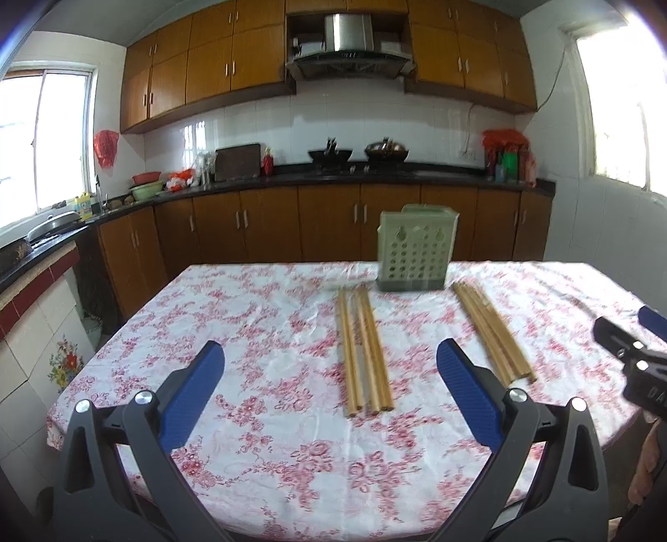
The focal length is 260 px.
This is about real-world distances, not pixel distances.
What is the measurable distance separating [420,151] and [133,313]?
2508 mm

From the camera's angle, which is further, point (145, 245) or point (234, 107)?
point (234, 107)

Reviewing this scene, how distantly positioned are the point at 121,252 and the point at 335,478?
1.77 meters

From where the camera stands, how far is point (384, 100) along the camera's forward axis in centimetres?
171.3

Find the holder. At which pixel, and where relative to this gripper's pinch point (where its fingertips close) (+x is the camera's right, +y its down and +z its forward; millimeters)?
(417, 252), offset (145, -68, 287)

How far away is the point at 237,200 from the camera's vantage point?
5.021ft

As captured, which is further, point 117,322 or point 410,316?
point 117,322

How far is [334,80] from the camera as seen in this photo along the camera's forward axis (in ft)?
5.45

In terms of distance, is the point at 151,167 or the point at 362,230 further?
the point at 151,167

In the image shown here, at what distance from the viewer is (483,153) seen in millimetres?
1809

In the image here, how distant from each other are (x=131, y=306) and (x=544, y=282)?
81.61 inches

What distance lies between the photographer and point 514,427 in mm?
49

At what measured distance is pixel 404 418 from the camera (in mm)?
215

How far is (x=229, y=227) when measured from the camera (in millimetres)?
1604

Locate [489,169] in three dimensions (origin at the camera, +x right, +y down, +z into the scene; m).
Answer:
(1.337, -0.878, 1.756)

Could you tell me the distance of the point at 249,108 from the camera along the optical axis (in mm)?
1772

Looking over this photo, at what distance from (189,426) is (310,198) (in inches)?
60.40

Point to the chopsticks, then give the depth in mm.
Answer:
(365,350), 308 mm

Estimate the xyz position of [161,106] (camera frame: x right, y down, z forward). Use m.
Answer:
(-1.383, -1.343, 1.407)
